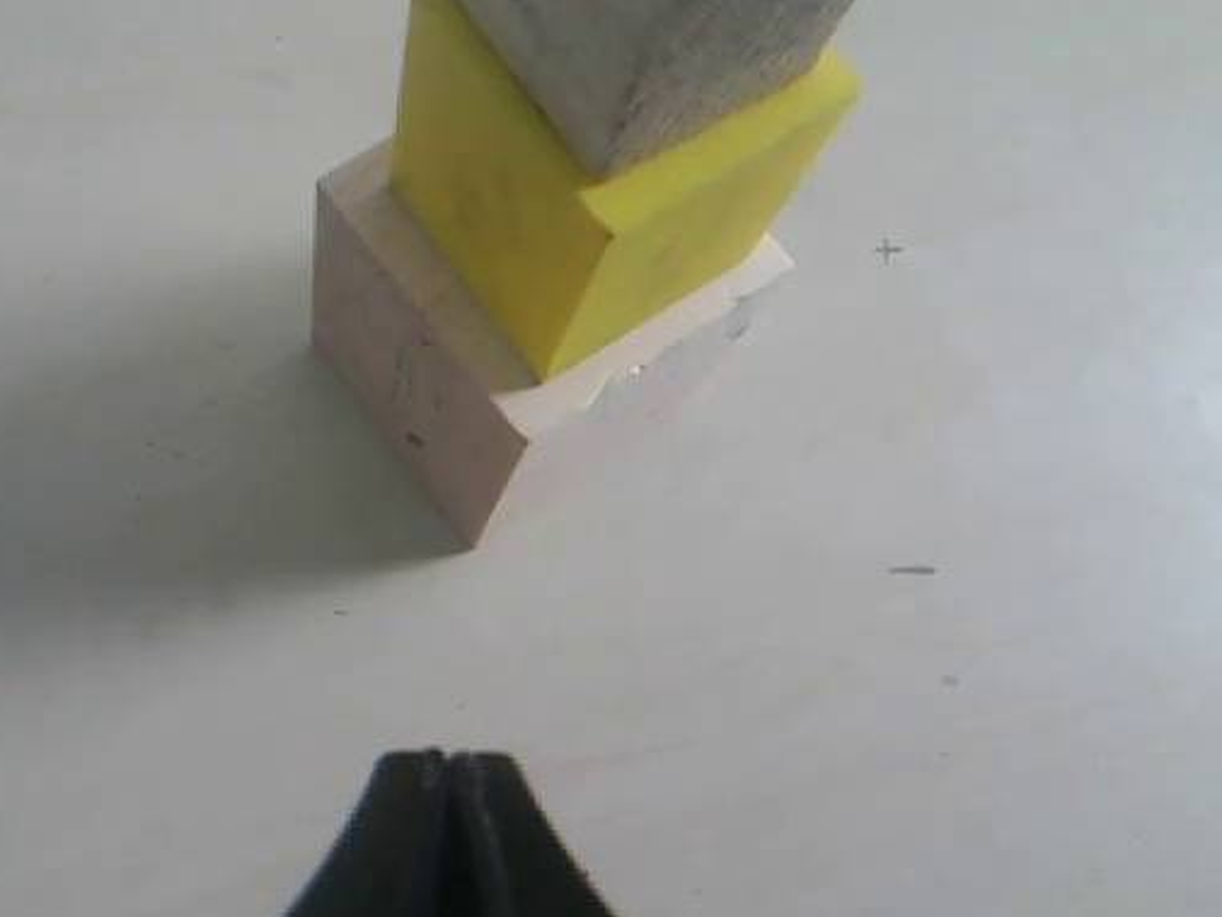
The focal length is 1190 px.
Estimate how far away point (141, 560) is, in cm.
31.3
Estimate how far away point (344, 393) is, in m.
0.34
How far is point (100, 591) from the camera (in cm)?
30.9
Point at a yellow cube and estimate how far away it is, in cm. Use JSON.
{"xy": [565, 252], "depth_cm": 21.7}
